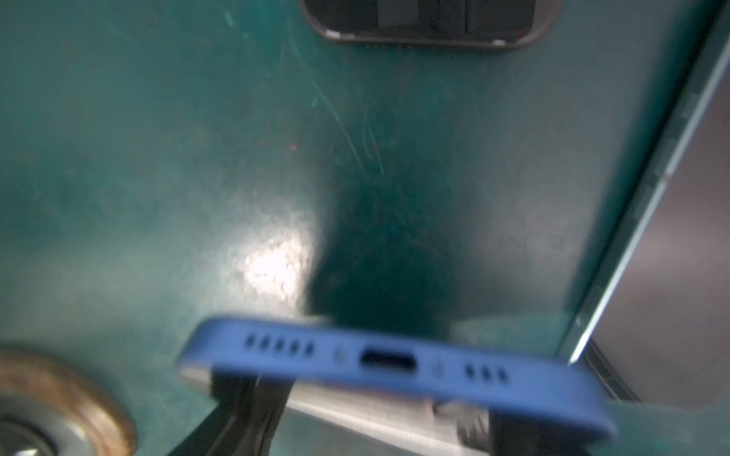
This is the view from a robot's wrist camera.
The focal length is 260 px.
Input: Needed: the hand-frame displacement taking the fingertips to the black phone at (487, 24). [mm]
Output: 35 mm to the right, 104 mm up and 30 mm forward in the gripper frame.
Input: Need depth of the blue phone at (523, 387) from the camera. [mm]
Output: About 64 mm.
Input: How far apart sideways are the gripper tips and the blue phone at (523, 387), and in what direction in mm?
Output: For the blue phone at (523, 387): 39 mm to the right.
